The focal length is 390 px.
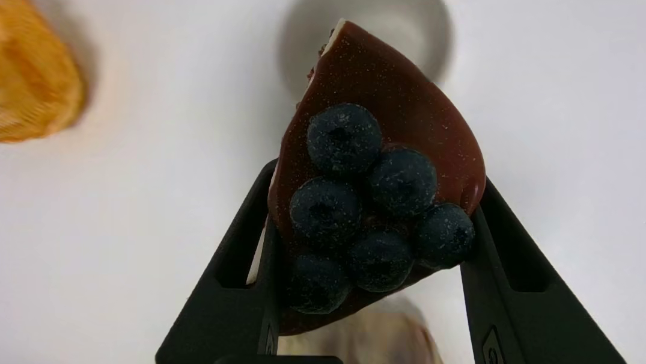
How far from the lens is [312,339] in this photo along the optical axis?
10.74 inches

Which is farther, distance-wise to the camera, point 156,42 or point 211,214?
point 156,42

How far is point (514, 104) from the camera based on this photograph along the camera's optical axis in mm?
294

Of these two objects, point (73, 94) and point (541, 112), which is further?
point (73, 94)

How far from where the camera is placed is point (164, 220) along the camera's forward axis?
0.337 meters

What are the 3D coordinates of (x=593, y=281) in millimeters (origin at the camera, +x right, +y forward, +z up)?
(183, 258, -67)

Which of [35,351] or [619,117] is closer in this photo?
[619,117]

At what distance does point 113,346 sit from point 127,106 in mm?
210

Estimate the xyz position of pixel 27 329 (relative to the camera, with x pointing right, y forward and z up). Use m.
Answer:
(-0.252, 0.336, -0.126)

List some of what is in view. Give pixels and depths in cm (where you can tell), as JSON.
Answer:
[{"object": "slice", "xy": [374, 146]}, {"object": "bowl", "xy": [419, 20], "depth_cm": 30.2}]

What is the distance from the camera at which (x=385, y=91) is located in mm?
108

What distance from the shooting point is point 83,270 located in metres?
0.341

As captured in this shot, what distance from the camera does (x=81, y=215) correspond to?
354mm

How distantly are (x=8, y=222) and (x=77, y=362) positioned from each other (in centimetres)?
14.9

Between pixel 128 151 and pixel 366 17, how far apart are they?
24.0 cm

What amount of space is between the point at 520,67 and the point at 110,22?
0.384 metres

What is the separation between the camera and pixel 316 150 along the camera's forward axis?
0.336ft

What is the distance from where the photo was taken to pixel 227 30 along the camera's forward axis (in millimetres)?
365
